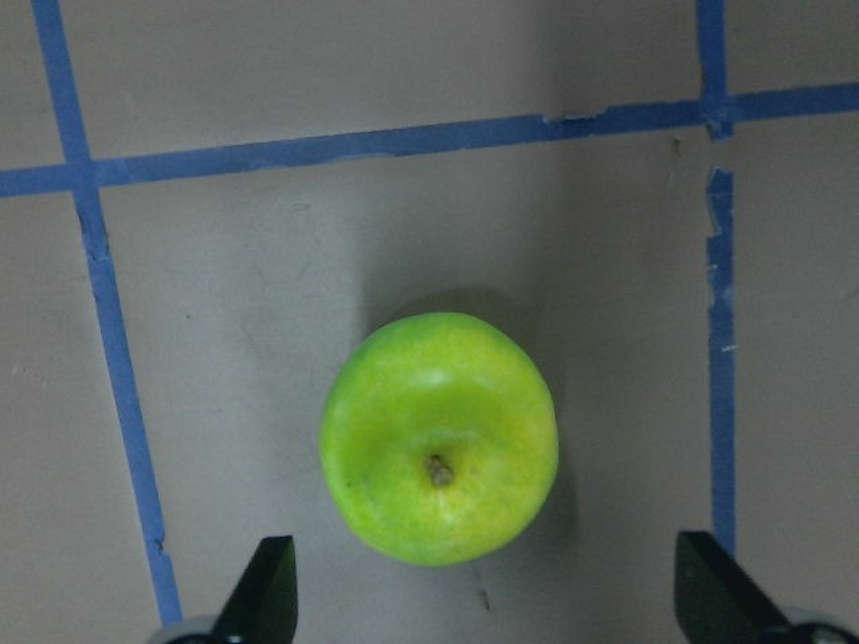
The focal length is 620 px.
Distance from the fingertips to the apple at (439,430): 39 mm.
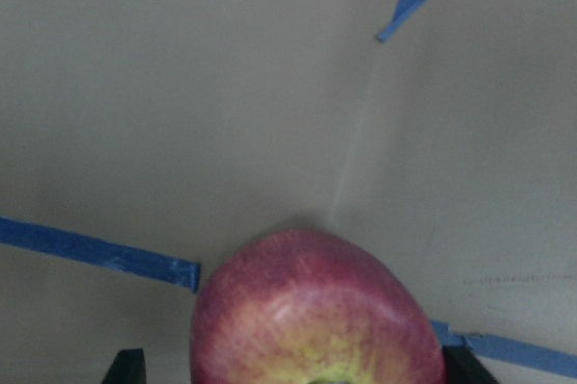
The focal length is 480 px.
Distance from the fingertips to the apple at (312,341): 33 mm.
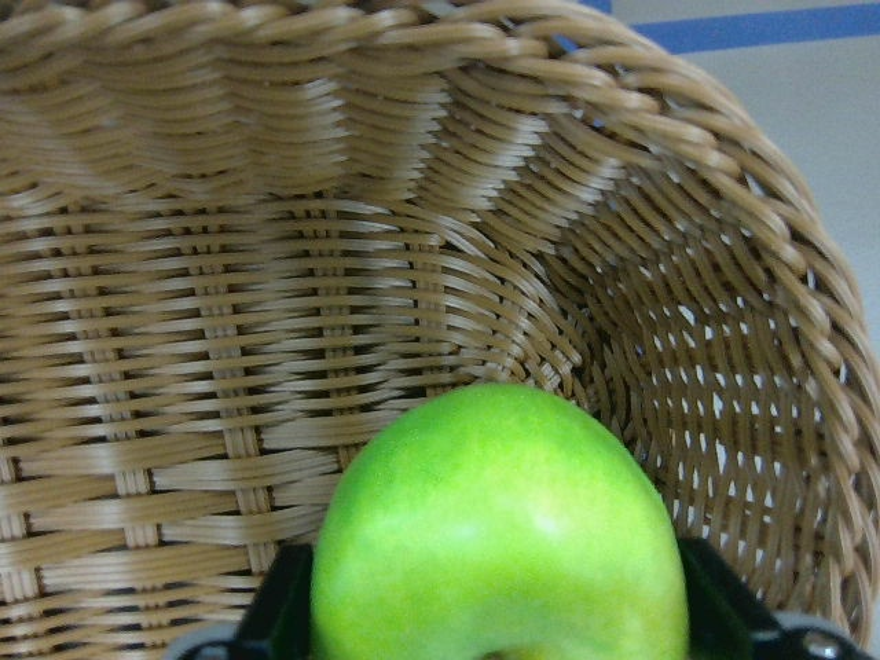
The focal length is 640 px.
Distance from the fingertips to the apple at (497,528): 46 mm.
